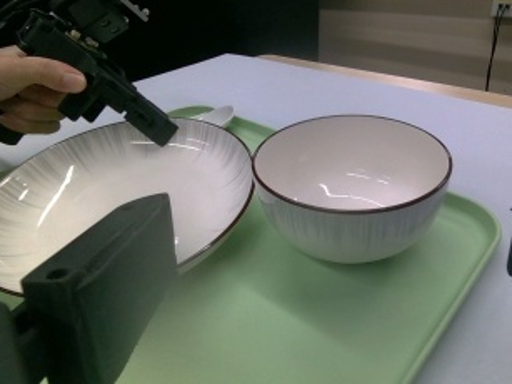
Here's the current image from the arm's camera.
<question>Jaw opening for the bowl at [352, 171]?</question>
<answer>About 10.2 cm.</answer>
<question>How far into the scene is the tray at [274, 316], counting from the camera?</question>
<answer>About 20.3 cm.</answer>
